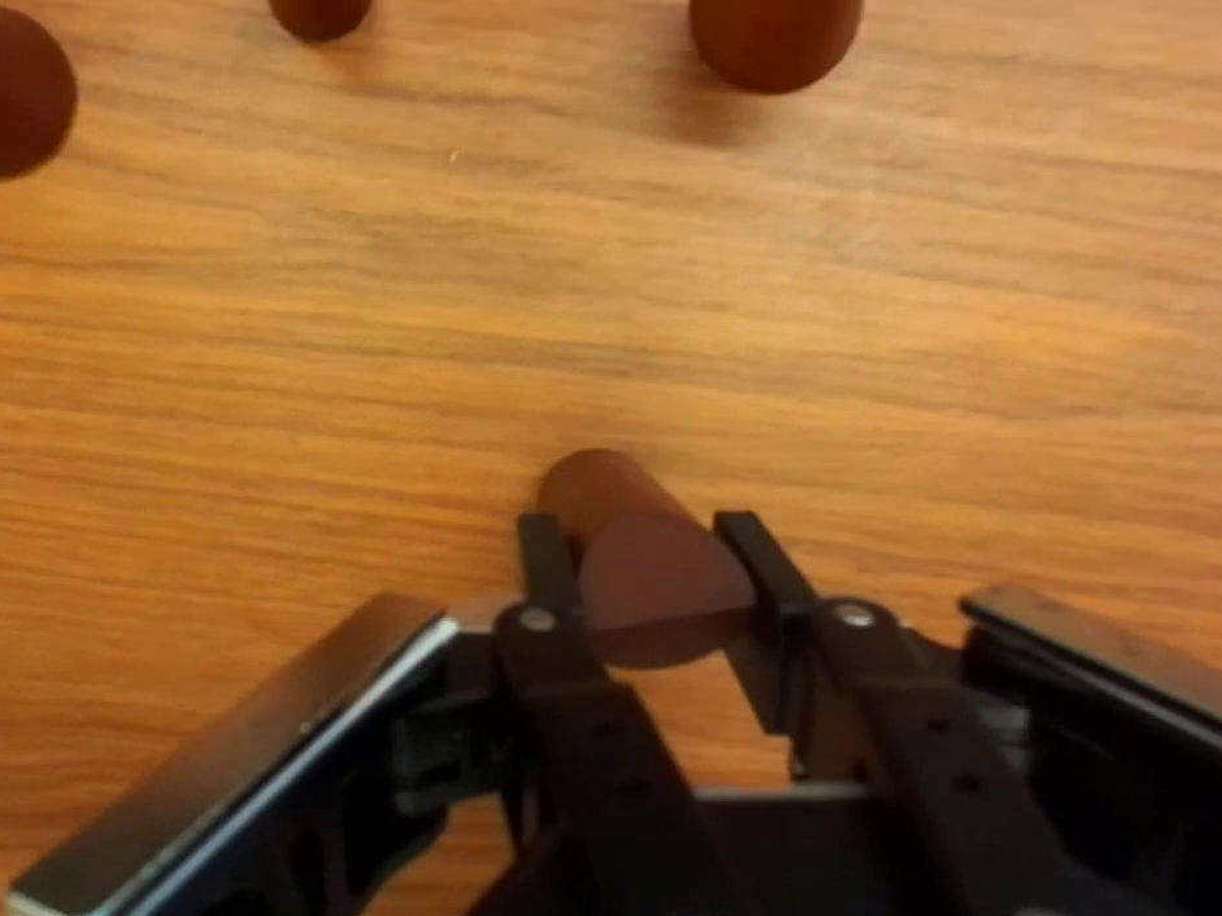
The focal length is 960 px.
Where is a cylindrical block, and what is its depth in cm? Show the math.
Position in the image: (770, 41)
Edges: (697, 47), (848, 47)
Apparent size = 848 - 697 = 151 px
Physical size ≈ 3.4 cm
Depth = focal length × physical size / apparent size = 960 × 3.4 / 151 = 21.6 cm
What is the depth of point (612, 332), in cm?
23.5
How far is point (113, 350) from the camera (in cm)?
23.9
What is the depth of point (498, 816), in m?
0.239
